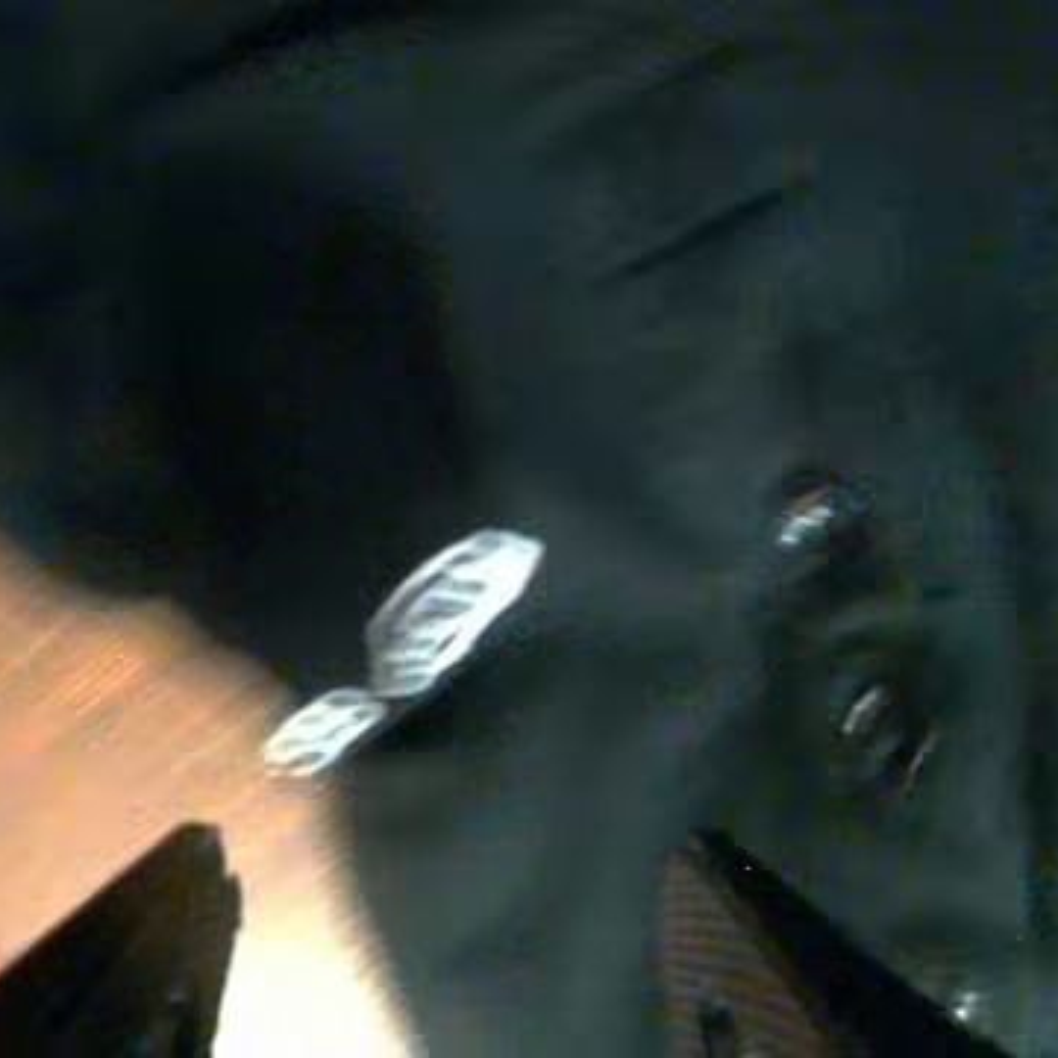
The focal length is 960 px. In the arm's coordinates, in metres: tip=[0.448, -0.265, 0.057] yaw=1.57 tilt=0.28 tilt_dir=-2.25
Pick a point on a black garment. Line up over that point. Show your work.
Black garment: pixel (286, 289)
Going straight down, the gripper lands at: (521, 673)
Offset right in the picture ≈ -0.037 m
Offset up in the picture ≈ 0.056 m
Picture right, in the arm's axes = (cos(yaw), sin(yaw)) = (cos(1.57), sin(1.57)) = (0.001, 1.000)
Picture up, in the arm's axes = (-sin(yaw), cos(yaw)) = (-1.000, 0.001)
Move = offset right × picture right + offset up × picture up = -0.037 × (0.001, 1.000) + 0.056 × (-1.000, 0.001) = (-0.056, -0.037) m
Goal = tip + move = (0.448, -0.265) + (-0.056, -0.037) = (0.392, -0.302) m
Length of the move = √((-0.056)² + (-0.037)²) = 0.067 m
Lined up already (within 0.02 m)? 0.067 ≥ 0.02, so no
